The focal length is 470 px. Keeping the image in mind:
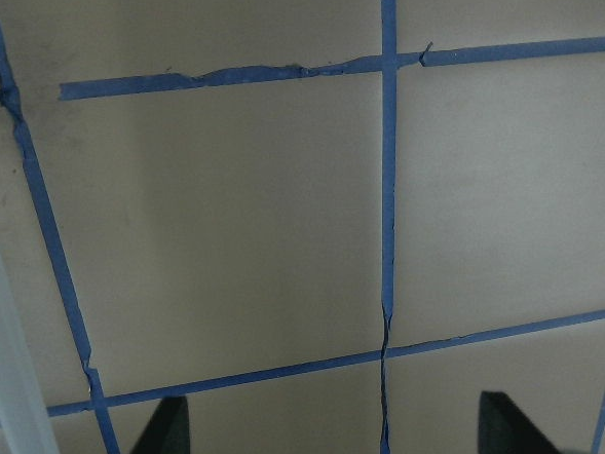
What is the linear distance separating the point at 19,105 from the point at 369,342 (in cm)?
31.0

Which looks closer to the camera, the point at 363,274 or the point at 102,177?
the point at 102,177

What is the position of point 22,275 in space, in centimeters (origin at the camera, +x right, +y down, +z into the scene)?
(-19.5, 3.4, 32.8)

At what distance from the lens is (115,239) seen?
0.33 metres

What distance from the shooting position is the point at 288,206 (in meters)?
0.34

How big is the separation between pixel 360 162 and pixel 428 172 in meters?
0.06

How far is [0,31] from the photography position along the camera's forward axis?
272 mm

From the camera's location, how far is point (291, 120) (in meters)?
0.32

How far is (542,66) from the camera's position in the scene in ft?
1.11

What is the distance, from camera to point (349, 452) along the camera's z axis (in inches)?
17.61

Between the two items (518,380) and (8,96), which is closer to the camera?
(8,96)

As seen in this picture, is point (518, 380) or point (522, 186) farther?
point (518, 380)

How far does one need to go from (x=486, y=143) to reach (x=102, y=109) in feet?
0.88

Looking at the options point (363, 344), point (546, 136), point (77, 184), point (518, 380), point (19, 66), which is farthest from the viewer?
point (518, 380)

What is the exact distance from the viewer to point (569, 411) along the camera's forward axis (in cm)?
48.3

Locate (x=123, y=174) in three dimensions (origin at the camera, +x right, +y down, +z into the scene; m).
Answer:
(-0.119, -0.035, 0.315)

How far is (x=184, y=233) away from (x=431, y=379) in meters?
0.26

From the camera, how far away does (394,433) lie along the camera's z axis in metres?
0.45

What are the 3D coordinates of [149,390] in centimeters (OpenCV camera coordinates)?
(-12.4, 13.3, 38.2)

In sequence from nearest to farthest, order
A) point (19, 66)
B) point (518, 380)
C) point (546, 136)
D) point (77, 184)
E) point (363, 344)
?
point (19, 66), point (77, 184), point (546, 136), point (363, 344), point (518, 380)

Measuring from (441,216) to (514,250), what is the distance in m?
0.08

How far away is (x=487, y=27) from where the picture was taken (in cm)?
32.2

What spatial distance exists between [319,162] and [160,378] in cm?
21.3
